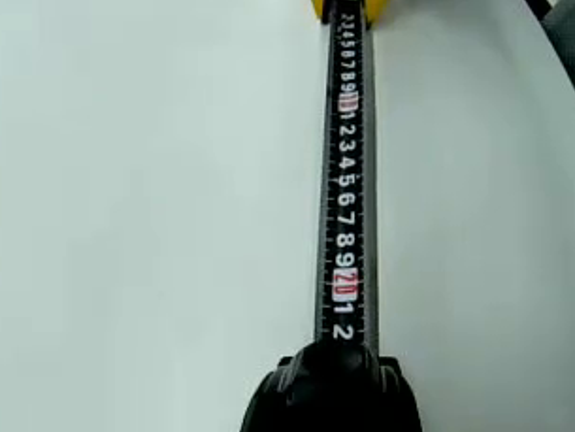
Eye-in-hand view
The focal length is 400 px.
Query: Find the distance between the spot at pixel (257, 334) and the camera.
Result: Approximately 16.3cm
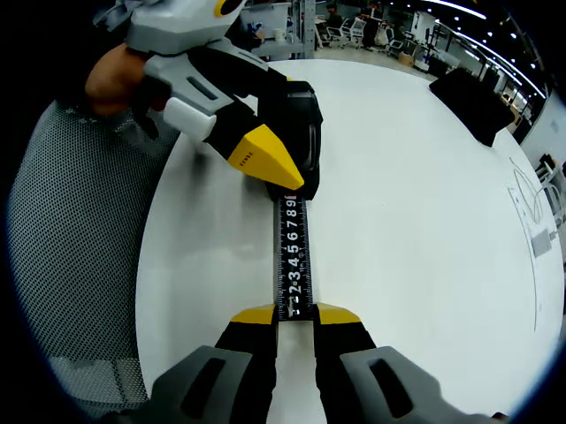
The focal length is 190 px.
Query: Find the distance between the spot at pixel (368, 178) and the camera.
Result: Approximately 17.7cm
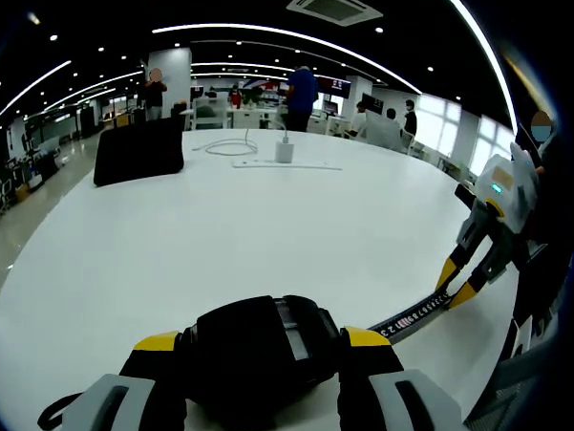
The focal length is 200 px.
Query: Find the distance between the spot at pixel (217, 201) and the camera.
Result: Approximately 30.5cm
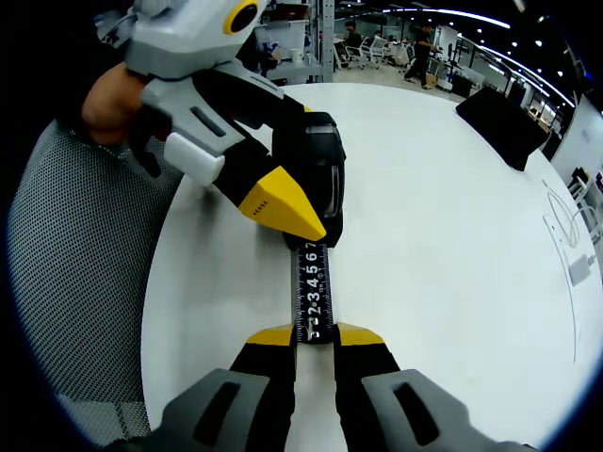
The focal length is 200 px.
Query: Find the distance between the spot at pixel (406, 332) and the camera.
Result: Approximately 11.9cm
